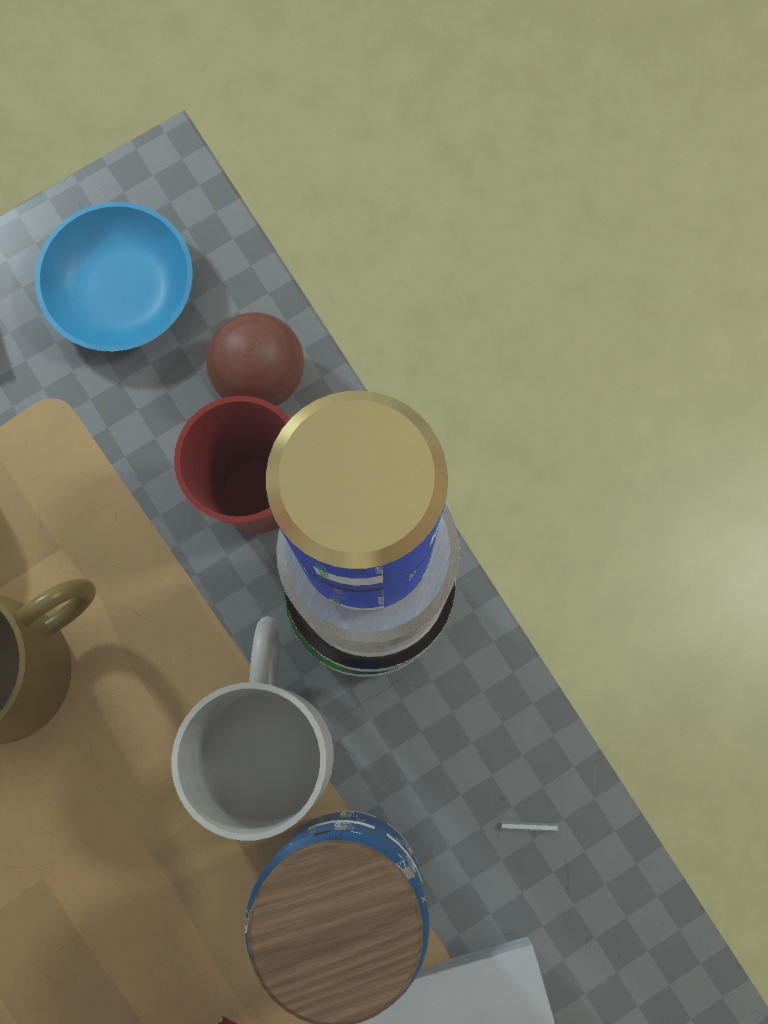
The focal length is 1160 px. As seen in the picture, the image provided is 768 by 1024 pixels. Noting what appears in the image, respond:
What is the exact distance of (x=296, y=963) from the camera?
50.2 cm

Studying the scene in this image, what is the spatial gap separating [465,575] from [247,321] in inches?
7.57

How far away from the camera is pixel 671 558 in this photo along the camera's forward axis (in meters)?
1.48

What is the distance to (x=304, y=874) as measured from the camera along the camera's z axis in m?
0.51

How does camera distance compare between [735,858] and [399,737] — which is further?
[735,858]

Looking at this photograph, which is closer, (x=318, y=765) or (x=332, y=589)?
(x=332, y=589)

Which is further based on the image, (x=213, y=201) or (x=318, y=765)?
(x=213, y=201)

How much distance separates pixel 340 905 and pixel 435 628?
138mm

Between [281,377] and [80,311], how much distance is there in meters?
0.14

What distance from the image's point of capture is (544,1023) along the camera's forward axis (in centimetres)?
61.3

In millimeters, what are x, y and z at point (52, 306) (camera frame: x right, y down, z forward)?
(-198, -122, 694)

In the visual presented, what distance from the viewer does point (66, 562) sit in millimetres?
683

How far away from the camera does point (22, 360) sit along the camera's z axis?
70.5cm

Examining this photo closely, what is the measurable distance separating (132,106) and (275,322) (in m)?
1.07

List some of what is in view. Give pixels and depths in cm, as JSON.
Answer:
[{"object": "ball", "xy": [255, 358], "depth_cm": 64.6}]

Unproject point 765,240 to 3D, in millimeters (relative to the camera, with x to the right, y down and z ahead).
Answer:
(508, -362, 1550)

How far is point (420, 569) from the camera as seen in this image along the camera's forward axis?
1.345 feet

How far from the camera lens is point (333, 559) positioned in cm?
33.3
